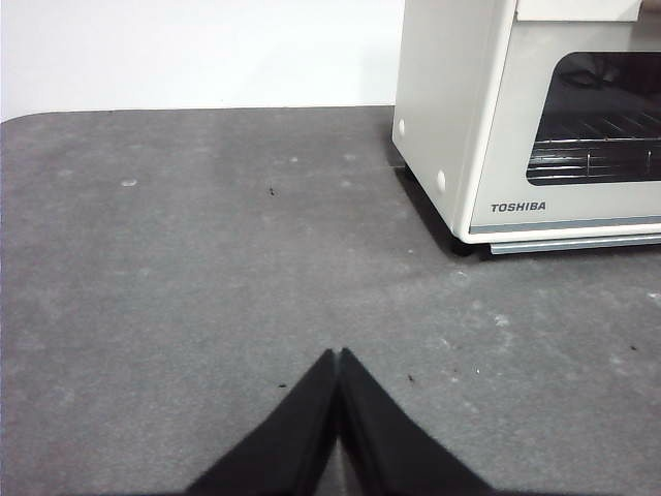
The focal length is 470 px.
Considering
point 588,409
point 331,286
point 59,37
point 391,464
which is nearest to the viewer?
point 391,464

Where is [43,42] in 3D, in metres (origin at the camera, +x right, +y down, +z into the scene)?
(-0.384, -0.269, 0.613)

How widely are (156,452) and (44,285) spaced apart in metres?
0.177

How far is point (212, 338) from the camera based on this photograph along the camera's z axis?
29.9cm

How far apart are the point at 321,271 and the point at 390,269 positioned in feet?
0.178

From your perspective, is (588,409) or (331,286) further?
(331,286)

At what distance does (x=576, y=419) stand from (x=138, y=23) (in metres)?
0.658

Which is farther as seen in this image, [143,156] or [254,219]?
[143,156]

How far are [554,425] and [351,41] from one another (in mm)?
578

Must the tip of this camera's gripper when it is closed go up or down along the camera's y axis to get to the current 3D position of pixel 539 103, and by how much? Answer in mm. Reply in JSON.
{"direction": "up", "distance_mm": 121}

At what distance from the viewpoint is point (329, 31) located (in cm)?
65.6

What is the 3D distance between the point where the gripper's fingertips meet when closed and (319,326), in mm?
189

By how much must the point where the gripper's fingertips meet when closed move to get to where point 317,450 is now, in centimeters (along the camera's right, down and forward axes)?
(-0.5, 0.9, -3.4)

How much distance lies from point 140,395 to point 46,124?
51.4 centimetres

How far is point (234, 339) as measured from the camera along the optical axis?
0.298 meters

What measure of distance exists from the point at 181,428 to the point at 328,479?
8.1 cm

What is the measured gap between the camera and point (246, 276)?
1.160 feet

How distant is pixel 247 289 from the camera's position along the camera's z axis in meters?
0.340

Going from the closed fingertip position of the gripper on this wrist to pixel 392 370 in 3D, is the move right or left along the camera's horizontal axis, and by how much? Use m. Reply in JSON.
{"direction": "right", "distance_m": 0.032}

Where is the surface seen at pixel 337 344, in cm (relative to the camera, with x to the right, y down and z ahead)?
(-0.1, 6.1, 29.7)

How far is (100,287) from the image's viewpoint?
33.8 centimetres

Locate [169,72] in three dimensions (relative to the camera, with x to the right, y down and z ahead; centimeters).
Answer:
(-23.4, -24.5, 65.6)

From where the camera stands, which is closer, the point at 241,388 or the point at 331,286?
the point at 241,388

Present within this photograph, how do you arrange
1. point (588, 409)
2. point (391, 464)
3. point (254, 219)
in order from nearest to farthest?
point (391, 464) < point (588, 409) < point (254, 219)

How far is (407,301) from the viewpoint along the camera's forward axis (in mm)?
335

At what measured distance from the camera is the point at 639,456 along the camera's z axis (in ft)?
0.778

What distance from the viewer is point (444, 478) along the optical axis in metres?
0.066
